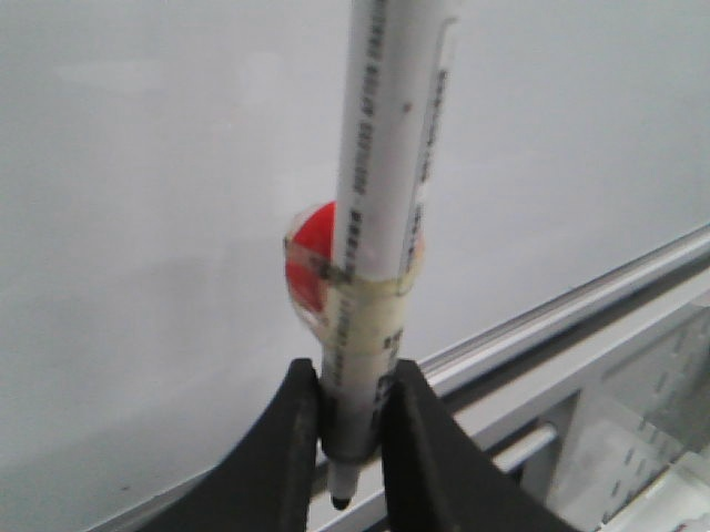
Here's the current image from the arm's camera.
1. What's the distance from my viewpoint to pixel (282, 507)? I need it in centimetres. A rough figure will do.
Around 6 cm
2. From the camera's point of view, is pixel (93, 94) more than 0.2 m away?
No
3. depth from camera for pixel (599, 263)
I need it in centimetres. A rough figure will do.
Around 26 cm
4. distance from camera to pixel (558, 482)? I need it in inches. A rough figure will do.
Around 14 in
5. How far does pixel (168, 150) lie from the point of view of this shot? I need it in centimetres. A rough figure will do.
Around 11 cm
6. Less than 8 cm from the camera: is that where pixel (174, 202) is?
No
